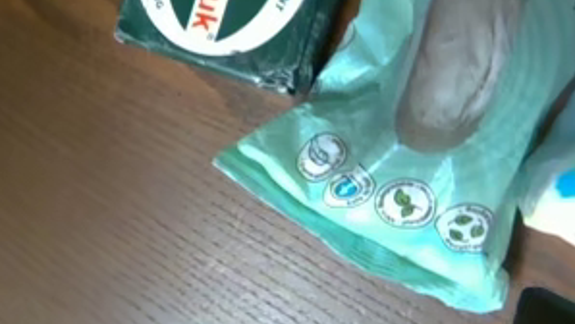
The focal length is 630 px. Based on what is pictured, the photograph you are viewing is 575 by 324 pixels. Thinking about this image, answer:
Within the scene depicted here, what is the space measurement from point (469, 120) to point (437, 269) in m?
0.04

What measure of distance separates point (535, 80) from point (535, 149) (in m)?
0.02

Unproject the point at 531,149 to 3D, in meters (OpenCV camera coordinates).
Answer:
(0.058, -0.003, 0.164)

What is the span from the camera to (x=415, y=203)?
0.16m

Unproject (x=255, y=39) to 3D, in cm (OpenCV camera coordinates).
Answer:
(-0.9, -3.5, 17.9)

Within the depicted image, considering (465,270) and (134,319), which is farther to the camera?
(134,319)

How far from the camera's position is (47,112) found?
0.23 metres

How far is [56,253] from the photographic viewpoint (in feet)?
0.77

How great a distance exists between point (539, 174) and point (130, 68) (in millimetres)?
134

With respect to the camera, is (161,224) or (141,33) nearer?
(141,33)

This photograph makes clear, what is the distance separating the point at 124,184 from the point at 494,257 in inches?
4.90

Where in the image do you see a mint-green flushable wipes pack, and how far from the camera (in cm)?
(467,62), 15.3 cm

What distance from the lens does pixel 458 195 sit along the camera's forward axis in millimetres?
158

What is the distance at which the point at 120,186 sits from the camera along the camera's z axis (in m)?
0.22

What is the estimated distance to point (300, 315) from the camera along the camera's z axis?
208 mm

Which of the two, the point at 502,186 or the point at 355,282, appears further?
the point at 355,282

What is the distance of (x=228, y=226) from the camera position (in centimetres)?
21.3

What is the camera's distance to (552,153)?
161 mm
